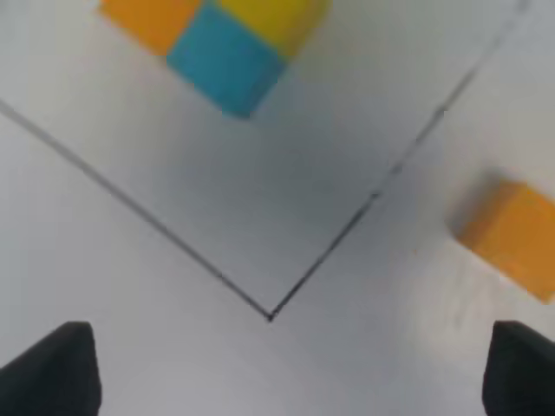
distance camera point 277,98 About 0.281 m.
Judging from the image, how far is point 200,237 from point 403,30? About 0.154 m.
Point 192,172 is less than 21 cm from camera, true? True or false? False.
